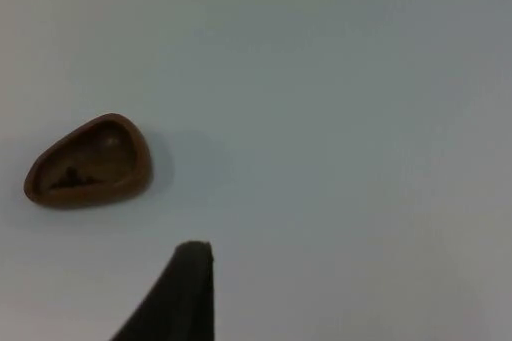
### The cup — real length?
about 93mm

